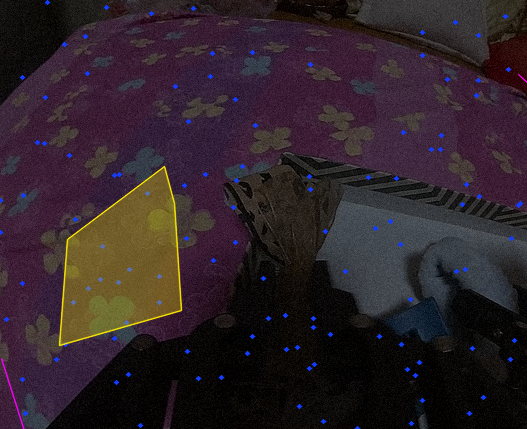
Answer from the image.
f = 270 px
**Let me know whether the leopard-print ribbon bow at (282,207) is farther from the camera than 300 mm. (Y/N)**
N

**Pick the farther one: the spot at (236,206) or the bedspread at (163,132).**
the bedspread at (163,132)

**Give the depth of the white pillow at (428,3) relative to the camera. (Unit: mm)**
around 448 mm

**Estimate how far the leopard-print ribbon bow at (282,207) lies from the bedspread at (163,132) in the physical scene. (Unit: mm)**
around 166 mm

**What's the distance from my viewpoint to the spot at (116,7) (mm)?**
around 500 mm

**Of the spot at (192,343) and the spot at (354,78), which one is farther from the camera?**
the spot at (354,78)

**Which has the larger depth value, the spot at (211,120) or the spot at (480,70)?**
the spot at (480,70)

